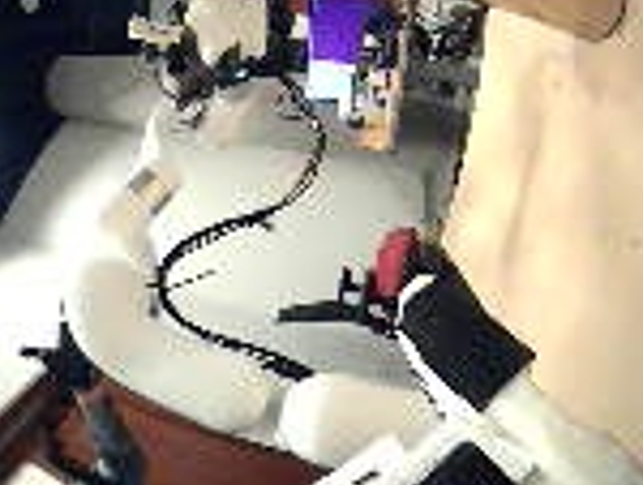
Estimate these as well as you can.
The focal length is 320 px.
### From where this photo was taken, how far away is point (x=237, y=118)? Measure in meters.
0.58

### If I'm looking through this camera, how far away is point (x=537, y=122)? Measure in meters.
0.39

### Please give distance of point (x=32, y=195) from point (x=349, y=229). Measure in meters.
3.06

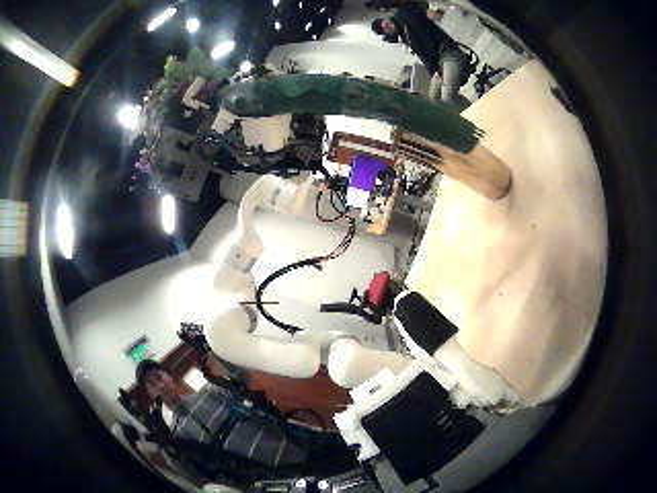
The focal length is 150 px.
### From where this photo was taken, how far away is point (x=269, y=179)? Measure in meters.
0.43

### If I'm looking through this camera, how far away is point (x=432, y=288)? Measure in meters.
0.38

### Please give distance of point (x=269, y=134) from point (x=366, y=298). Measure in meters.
1.62

